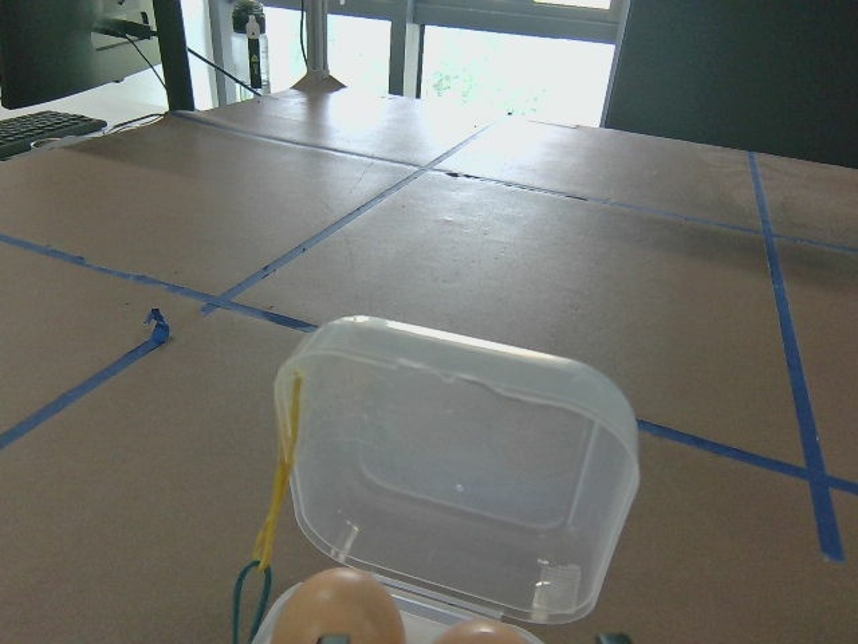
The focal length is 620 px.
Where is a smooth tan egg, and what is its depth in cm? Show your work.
Location: (341, 600)
Edges: (286, 605), (394, 605)
Apparent size = 394 − 286 = 108 px
Physical size ≈ 3.3 cm
Distance from the camera = focal length × physical size / apparent size = 620 × 3.3 / 108 = 18.9 cm
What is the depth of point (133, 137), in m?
0.823
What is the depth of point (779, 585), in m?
0.280
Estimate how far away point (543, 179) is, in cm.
79.7
